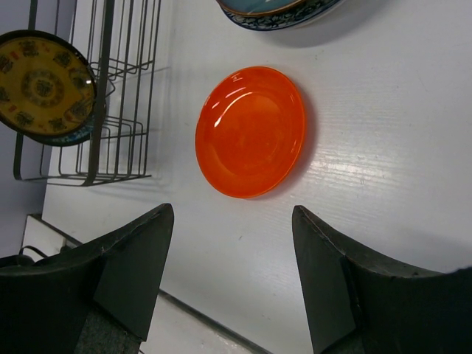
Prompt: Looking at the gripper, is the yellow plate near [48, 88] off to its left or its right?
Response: Left

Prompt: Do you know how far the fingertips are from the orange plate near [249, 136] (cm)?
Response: Roughly 20 cm

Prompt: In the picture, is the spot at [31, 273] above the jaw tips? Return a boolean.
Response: False

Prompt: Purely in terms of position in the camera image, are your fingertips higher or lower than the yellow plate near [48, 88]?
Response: Lower

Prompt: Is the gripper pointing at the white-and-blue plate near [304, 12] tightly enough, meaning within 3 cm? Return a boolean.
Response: False

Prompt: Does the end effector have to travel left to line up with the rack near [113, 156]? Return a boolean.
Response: True

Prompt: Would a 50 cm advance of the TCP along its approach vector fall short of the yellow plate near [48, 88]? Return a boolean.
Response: False

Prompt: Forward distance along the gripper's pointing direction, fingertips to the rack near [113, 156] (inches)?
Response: Roughly 11 in

